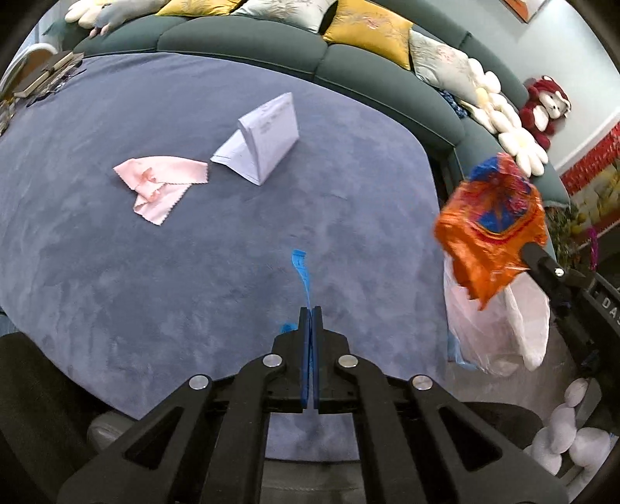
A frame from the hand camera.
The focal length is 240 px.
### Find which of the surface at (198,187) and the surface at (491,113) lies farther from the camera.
the surface at (491,113)

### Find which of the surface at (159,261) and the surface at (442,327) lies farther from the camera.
the surface at (442,327)

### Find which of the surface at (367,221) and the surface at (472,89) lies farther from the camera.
the surface at (472,89)

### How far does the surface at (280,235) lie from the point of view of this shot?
0.247m

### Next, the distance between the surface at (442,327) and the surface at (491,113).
1.524m

